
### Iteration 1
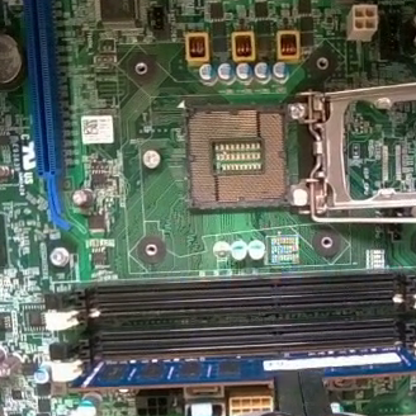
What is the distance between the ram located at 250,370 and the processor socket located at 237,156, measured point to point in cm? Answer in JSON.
{"value_cm": 8.8}

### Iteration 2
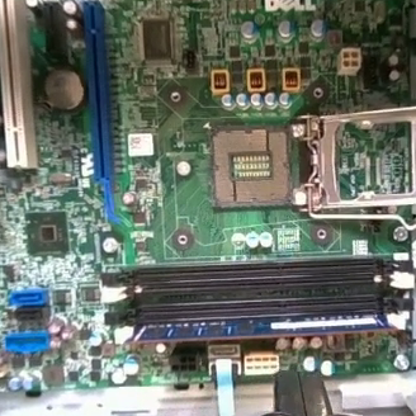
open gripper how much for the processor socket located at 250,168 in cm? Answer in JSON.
{"value_cm": 4.1}
